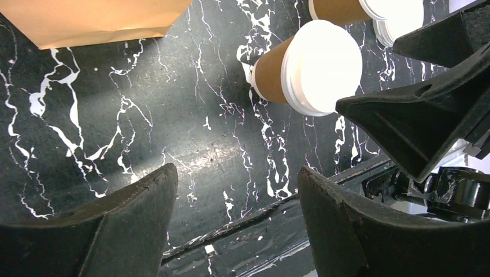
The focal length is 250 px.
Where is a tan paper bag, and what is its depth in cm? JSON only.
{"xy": [60, 23], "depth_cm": 17.0}
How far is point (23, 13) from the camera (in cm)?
15.0
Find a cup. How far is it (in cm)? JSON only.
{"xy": [307, 72], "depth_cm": 22.4}
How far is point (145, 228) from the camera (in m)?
0.101
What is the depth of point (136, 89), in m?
0.256
